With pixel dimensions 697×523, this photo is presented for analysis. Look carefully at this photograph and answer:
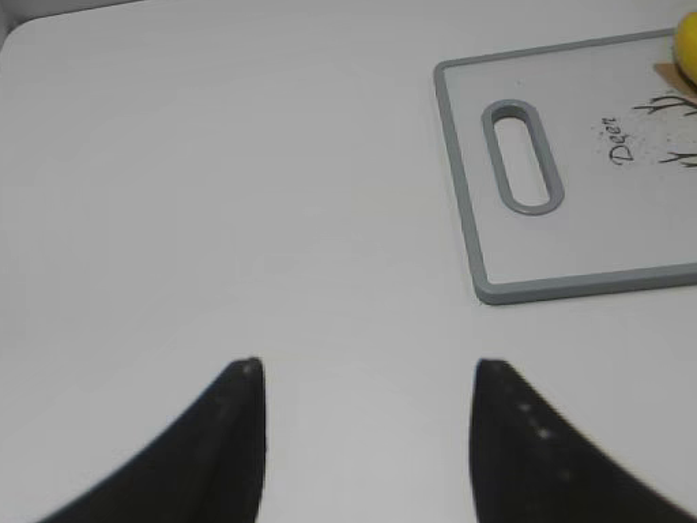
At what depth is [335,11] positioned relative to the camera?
1.969 feet

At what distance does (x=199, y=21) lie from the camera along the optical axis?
623 millimetres

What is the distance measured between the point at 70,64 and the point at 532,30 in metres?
0.412

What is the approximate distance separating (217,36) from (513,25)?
26.3cm

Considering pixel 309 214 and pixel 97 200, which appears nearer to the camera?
pixel 309 214

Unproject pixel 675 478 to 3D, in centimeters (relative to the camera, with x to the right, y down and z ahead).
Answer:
(15.3, 10.1, 31.9)

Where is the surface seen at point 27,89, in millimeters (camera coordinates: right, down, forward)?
(-285, -154, 597)

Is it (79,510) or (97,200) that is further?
(97,200)

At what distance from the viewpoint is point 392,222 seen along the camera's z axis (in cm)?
43.9

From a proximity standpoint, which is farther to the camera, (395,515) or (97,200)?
(97,200)

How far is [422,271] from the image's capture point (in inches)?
16.21

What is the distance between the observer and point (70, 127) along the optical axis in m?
0.554

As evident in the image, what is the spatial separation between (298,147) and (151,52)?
0.205 meters

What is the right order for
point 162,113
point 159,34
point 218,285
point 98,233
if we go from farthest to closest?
point 159,34 → point 162,113 → point 98,233 → point 218,285

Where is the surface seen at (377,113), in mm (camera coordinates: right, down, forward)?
(22, -113, 506)

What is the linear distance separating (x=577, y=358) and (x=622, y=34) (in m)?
0.281

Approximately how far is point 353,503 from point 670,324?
0.194 m

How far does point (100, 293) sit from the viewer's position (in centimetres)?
44.1

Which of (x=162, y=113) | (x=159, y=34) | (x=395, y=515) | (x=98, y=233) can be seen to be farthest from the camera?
(x=159, y=34)

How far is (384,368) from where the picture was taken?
376 millimetres

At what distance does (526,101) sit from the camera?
1.578 ft

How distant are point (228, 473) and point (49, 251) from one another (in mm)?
424

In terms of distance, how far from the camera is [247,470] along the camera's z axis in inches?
4.18
